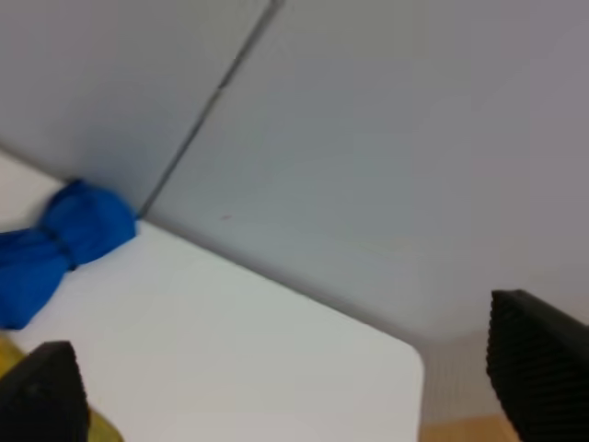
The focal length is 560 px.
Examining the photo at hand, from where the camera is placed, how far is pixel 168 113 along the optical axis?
0.483m

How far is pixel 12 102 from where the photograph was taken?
0.511 metres

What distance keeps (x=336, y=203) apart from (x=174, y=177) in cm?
16.5

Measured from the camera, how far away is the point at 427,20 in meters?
0.347

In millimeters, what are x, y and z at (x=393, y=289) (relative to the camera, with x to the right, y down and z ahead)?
(113, 79, 652)

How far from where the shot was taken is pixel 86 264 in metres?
0.525

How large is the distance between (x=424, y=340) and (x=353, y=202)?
310mm

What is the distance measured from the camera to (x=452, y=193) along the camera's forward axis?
47.8 cm

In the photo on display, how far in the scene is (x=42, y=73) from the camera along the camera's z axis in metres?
0.470

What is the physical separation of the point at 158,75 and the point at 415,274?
338mm

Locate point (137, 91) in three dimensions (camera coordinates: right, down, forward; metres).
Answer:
(-0.130, -0.107, 0.462)

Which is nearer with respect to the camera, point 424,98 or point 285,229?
point 424,98

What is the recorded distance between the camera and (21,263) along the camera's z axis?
471 millimetres

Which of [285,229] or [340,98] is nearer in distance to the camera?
[340,98]

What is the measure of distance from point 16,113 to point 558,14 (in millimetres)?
454

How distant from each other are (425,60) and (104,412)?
1.214ft

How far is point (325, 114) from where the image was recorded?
1.425 ft

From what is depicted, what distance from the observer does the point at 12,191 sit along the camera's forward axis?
1.744 feet

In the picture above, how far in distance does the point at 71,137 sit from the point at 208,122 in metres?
0.147

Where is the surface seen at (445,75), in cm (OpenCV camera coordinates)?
(10.0, -9.8, 37.8)

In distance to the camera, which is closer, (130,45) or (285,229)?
(130,45)
